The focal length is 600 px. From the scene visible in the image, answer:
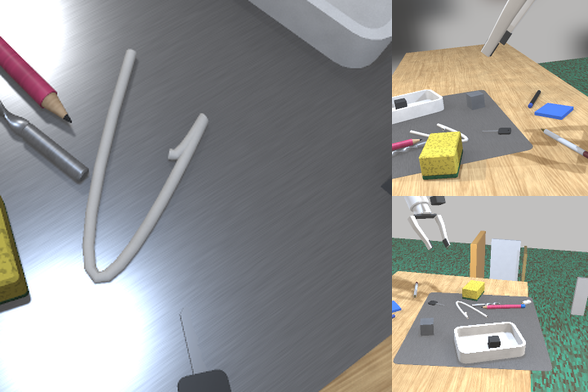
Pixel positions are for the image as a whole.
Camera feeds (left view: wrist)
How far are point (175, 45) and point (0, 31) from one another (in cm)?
10.7

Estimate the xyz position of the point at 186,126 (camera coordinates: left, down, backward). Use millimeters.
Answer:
(5, -40, -350)

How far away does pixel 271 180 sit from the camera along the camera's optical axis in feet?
1.136

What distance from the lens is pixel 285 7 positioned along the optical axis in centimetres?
37.1

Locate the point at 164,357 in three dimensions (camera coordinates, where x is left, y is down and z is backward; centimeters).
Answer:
(1.6, 8.2, -30.4)

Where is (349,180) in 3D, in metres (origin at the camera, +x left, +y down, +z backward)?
(-0.088, -0.009, -0.353)

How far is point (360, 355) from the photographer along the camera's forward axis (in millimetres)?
319

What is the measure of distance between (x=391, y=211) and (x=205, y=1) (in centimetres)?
17.2

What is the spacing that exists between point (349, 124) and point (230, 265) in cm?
11.5

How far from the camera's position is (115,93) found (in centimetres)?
34.5

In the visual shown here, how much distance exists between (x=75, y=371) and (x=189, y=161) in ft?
0.424

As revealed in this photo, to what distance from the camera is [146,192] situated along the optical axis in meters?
0.333

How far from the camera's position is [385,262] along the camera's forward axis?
1.111 feet

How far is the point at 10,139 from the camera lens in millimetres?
332

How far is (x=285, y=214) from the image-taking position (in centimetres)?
34.0

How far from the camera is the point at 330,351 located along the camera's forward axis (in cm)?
31.7
